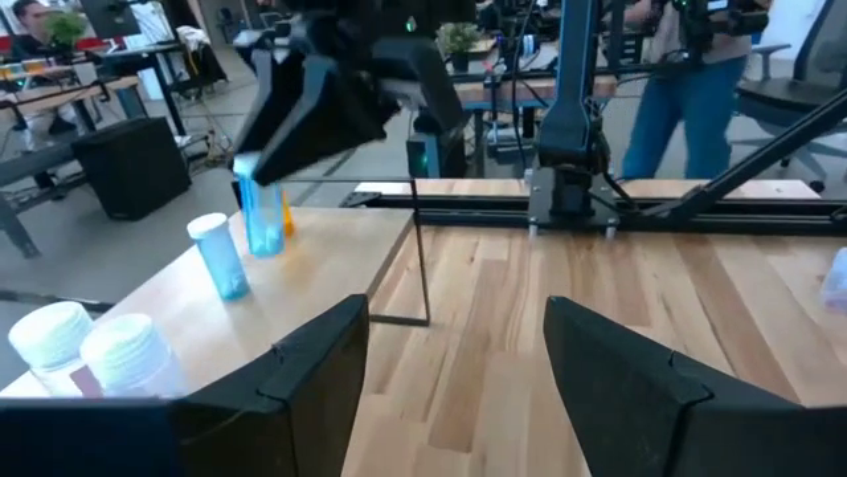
(1) If a visual-servo error is the bluish bottle at 260,198's pixel position minus the white cap at 48,333's, does the x part of that error point left or right?
Solution: right
(2) Going sideways from the right border of the picture to the bluish bottle at 260,198, would the path cross the white cap at 48,333's horizontal position?
Solution: no
